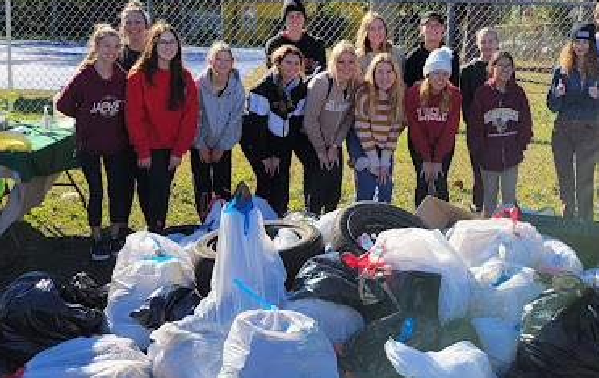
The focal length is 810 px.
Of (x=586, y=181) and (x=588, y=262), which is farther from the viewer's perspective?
(x=586, y=181)

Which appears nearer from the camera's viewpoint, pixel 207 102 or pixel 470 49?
pixel 207 102

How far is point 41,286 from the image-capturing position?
456 centimetres

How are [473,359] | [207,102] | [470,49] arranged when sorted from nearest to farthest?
1. [473,359]
2. [207,102]
3. [470,49]

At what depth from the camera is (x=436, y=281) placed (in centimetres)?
435

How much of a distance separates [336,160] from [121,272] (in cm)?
201

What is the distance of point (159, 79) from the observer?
5.87 m

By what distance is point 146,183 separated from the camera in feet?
20.2

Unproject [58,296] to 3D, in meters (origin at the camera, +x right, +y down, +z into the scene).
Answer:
(-1.30, 0.58, 4.55)

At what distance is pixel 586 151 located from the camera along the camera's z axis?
6171mm

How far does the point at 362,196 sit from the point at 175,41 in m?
1.82

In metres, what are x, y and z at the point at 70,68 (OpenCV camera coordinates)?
(-5.07, -2.68, 18.33)

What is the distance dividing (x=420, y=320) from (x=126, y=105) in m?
2.82

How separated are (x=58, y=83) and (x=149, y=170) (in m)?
10.7

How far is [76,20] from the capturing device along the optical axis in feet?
90.1

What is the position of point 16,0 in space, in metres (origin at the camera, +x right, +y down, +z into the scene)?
(-8.61, -5.76, 25.26)

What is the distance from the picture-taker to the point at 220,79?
613 cm

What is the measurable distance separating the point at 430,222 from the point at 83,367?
8.29ft

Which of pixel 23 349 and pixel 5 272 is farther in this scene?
pixel 5 272

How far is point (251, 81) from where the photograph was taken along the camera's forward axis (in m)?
15.7

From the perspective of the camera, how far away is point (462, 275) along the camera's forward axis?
4.35 metres

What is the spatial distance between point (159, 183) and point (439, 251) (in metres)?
2.49

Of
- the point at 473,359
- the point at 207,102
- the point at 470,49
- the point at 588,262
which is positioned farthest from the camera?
the point at 470,49
